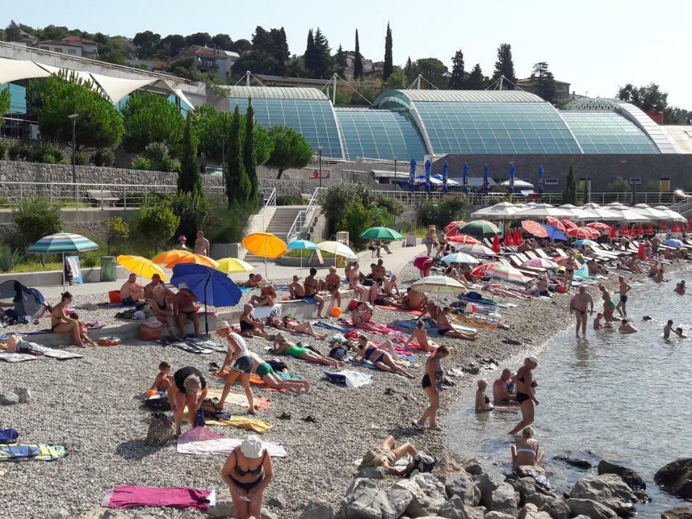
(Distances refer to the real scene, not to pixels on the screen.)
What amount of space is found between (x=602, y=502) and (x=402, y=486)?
2539mm

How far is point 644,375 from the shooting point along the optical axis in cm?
1714

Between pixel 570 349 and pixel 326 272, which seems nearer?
pixel 570 349

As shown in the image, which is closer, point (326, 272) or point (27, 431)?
point (27, 431)

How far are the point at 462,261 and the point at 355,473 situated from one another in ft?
44.9

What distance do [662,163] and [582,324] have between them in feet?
122

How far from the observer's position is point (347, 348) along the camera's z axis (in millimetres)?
15367

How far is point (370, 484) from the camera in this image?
8.23 metres

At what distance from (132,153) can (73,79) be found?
3801 millimetres

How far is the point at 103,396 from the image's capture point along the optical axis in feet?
34.7

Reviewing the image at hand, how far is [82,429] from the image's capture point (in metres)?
9.20

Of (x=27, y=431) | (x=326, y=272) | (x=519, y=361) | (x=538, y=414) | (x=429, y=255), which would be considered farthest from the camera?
(x=429, y=255)

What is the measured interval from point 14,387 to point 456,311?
12130 millimetres

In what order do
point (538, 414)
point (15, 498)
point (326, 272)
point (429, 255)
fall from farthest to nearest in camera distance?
point (429, 255) > point (326, 272) > point (538, 414) > point (15, 498)

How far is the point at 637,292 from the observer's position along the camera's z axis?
30.6 meters

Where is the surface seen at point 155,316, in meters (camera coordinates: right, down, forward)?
(-3.17, 0.94, 14.18)

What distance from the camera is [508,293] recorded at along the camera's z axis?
24941 millimetres

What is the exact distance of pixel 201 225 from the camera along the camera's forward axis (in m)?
24.4

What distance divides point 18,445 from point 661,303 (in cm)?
2386

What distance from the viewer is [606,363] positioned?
1810 centimetres

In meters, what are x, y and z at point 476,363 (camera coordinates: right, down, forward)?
(2.55, 2.03, 16.62)

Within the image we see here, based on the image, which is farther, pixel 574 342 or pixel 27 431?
pixel 574 342

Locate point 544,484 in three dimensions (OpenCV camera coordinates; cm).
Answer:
(238, 270, 1022)
